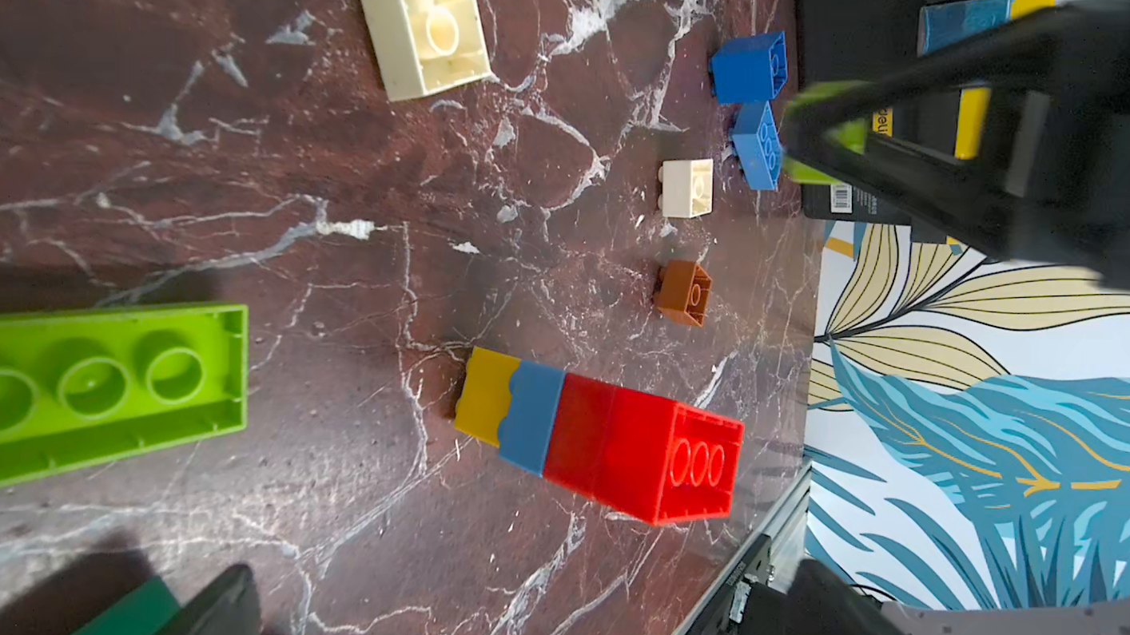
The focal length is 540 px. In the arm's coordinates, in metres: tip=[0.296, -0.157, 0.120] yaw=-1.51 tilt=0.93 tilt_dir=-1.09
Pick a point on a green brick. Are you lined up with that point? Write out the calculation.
Green brick: pixel (5, 398)
Spot straight below the gripper: (252, 430)
Gap right in the picture ~ -0.052 m
Gap up in the picture ~ 0.024 m
Picture right, in the arm's axes = (cos(yaw), sin(yaw)) = (cos(-1.51), sin(-1.51)) = (0.061, -0.998)
Picture up, in the arm's axes = (-sin(yaw), cos(yaw)) = (0.998, 0.061)
Move = gap right * picture right + gap up * picture up = -0.052 * (0.061, -0.998) + 0.024 * (0.998, 0.061) = (0.021, 0.053) m
New position = tip + move = (0.296, -0.157) + (0.021, 0.053) = (0.317, -0.104) m
Length of the move = sqrt(0.021**2 + 0.053**2) = 0.057 m
Lined up (within 0.02 m)? 0.057 >= 0.02, so no
